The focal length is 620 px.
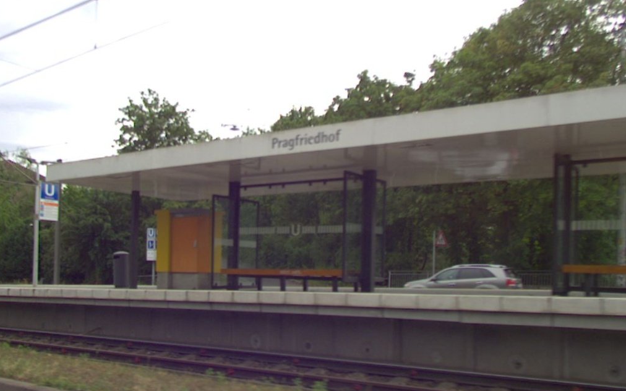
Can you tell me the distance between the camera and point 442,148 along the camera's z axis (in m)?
10.5

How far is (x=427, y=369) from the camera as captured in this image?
972 cm

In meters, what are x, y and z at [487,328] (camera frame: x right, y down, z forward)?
(2.55, 1.93, 9.36)

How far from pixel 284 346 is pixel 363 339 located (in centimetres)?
166

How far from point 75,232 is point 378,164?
35.2 m

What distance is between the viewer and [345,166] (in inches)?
490

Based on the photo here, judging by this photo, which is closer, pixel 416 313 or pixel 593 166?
pixel 416 313

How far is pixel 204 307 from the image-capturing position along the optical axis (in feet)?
38.1

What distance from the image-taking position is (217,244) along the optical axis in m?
14.2

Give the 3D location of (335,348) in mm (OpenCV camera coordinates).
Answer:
(387, 2587, 10669)

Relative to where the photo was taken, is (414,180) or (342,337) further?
(414,180)

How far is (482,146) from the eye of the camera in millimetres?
10447

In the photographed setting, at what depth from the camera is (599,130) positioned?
9.31 meters

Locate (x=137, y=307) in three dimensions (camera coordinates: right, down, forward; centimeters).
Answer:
(-372, 230, 1257)

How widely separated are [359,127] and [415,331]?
11.0 feet

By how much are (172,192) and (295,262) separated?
108 ft

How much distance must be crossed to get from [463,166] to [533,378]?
175 inches

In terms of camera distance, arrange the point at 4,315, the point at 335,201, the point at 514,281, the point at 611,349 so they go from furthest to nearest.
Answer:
the point at 335,201, the point at 514,281, the point at 4,315, the point at 611,349

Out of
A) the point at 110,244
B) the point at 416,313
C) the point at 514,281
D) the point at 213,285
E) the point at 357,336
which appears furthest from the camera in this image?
the point at 110,244

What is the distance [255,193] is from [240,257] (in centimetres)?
280

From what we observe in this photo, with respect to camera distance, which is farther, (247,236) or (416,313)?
(247,236)

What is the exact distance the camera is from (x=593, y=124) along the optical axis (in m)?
8.88

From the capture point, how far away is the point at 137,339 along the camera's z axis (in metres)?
13.4
